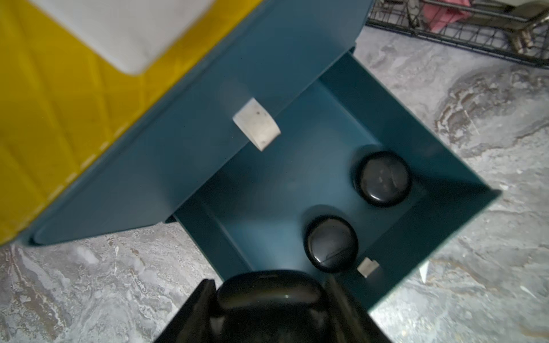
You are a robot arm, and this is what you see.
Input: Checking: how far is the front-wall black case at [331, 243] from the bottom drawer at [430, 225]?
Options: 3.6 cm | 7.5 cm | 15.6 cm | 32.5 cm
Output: 7.5 cm
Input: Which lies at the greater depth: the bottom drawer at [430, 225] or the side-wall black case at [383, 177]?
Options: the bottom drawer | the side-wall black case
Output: the side-wall black case
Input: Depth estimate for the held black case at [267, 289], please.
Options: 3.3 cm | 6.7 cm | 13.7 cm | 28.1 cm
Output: 6.7 cm
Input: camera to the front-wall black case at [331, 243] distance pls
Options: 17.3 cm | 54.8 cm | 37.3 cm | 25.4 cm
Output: 17.3 cm
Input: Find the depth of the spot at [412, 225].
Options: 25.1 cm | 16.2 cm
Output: 16.2 cm
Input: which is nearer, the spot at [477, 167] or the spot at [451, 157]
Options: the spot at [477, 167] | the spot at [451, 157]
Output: the spot at [451, 157]
